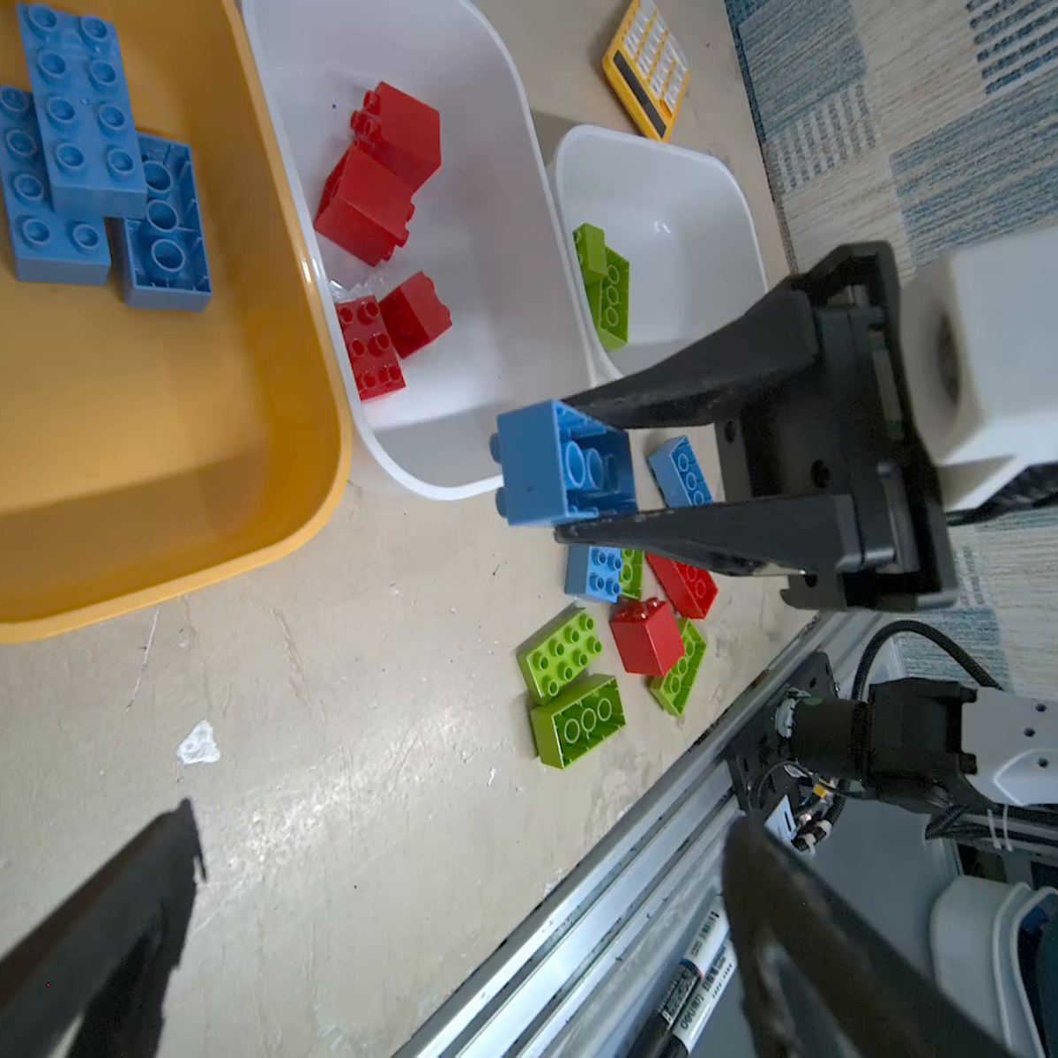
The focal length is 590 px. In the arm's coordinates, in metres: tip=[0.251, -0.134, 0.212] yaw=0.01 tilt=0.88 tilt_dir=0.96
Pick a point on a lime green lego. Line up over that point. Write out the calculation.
Lime green lego: at (667, 689)
Where the gripper would land: (184, 724)
Error right in the picture ≈ 0.331 m
Error up in the picture ≈ 0.002 m
Picture right, in the arm's axes = (cos(yaw), sin(yaw)) = (cos(0.01), sin(0.01)) = (1.000, 0.010)
Picture up, in the arm's axes = (-sin(yaw), cos(yaw)) = (-0.010, 1.000)
Move = error right * picture right + error up * picture up = 0.331 * (1.000, 0.010) + 0.002 * (-0.010, 1.000) = (0.331, 0.005) m
Target = tip + move = (0.251, -0.134) + (0.331, 0.005) = (0.582, -0.129) m
Distance to move = sqrt(0.331^2 + 0.005^2) = 0.331 m
Lined up to begin with (within 0.02 m)? 0.331 >= 0.02, so no
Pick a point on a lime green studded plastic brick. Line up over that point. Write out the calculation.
Lime green studded plastic brick: at (579, 718)
Where the gripper would land: (184, 724)
Error right in the picture ≈ 0.225 m
Error up in the picture ≈ -0.010 m
Picture right, in the arm's axes = (cos(yaw), sin(yaw)) = (cos(0.01), sin(0.01)) = (1.000, 0.010)
Picture up, in the arm's axes = (-sin(yaw), cos(yaw)) = (-0.010, 1.000)
Move = error right * picture right + error up * picture up = 0.225 * (1.000, 0.010) + (-0.010) * (-0.010, 1.000) = (0.225, -0.008) m
Target = tip + move = (0.251, -0.134) + (0.225, -0.008) = (0.476, -0.142) m
Distance to move = sqrt(0.225^2 + (-0.008)^2) = 0.225 m
Lined up to begin with (within 0.02 m)? 0.225 >= 0.02, so no
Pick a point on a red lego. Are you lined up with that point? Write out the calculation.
Red lego: at (398, 126)
Where the gripper would land: (184, 724)
Error right in the picture ≈ 0.073 m
Error up in the picture ≈ 0.289 m
Picture right, in the arm's axes = (cos(yaw), sin(yaw)) = (cos(0.01), sin(0.01)) = (1.000, 0.010)
Picture up, in the arm's axes = (-sin(yaw), cos(yaw)) = (-0.010, 1.000)
Move = error right * picture right + error up * picture up = 0.073 * (1.000, 0.010) + 0.289 * (-0.010, 1.000) = (0.070, 0.290) m
Target = tip + move = (0.251, -0.134) + (0.070, 0.290) = (0.321, 0.156) m
Distance to move = sqrt(0.070^2 + 0.290^2) = 0.298 m
Lined up (within 0.02 m)? 0.298 >= 0.02, so no
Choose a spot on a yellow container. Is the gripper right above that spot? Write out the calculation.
Yellow container: at (39, 457)
Where the gripper would land: (184, 724)
Error right in the picture ≈ -0.063 m
Error up in the picture ≈ 0.099 m
Picture right, in the arm's axes = (cos(yaw), sin(yaw)) = (cos(0.01), sin(0.01)) = (1.000, 0.010)
Picture up, in the arm's axes = (-sin(yaw), cos(yaw)) = (-0.010, 1.000)
Move = error right * picture right + error up * picture up = -0.063 * (1.000, 0.010) + 0.099 * (-0.010, 1.000) = (-0.064, 0.098) m
Target = tip + move = (0.251, -0.134) + (-0.064, 0.098) = (0.187, -0.036) m
Distance to move = sqrt((-0.064)^2 + 0.098^2) = 0.117 m
Lined up (within 0.02 m)? 0.117 >= 0.02, so no
